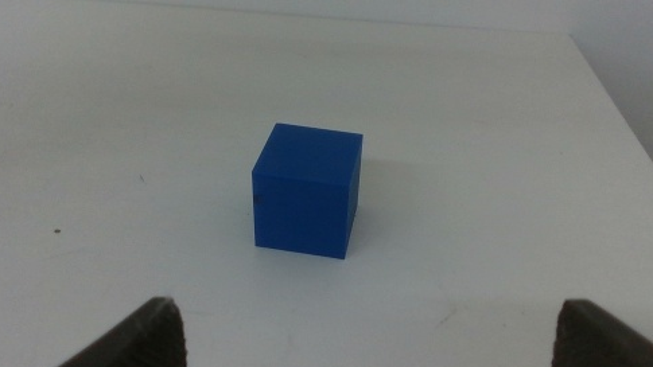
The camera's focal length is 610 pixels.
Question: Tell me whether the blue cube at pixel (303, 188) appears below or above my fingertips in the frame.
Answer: above

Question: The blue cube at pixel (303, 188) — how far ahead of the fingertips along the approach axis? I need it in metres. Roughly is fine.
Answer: 0.18

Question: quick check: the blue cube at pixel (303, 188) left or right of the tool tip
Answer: left

